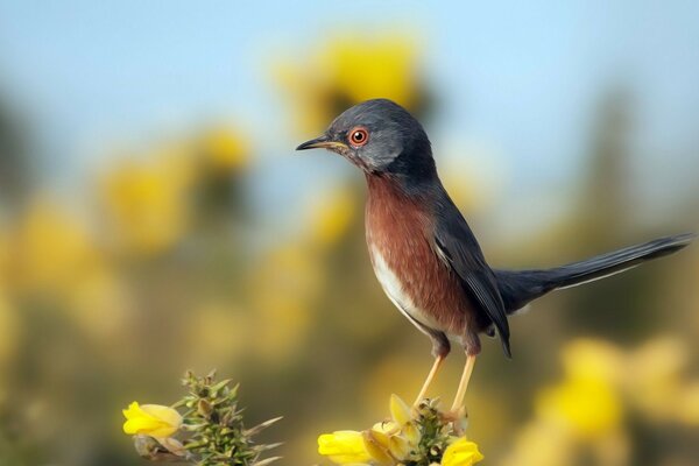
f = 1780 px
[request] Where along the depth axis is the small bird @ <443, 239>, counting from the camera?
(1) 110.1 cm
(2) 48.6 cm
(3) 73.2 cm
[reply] 2
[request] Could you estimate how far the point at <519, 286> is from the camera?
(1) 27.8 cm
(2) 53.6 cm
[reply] 2
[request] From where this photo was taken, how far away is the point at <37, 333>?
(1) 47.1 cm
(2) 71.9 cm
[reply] 2
